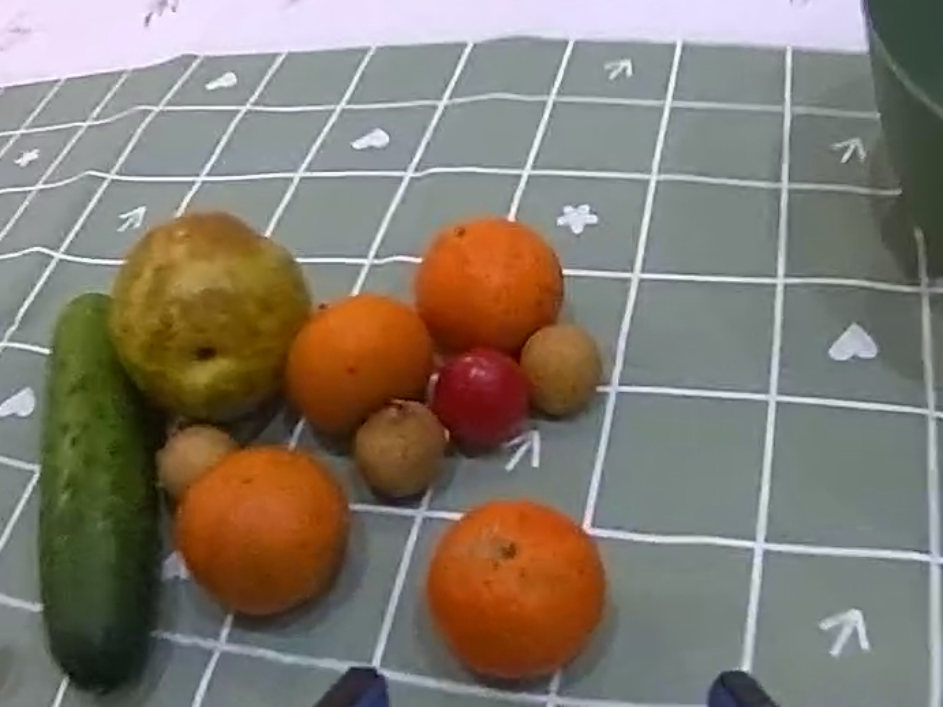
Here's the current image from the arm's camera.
Would pulling the cucumber to the left bring it closer to the centre of the photo? Answer: no
Looking from the camera, should the label 'the cucumber is on the right of the small red fruit at pixel (x=476, y=396)' be rejected? Answer: yes
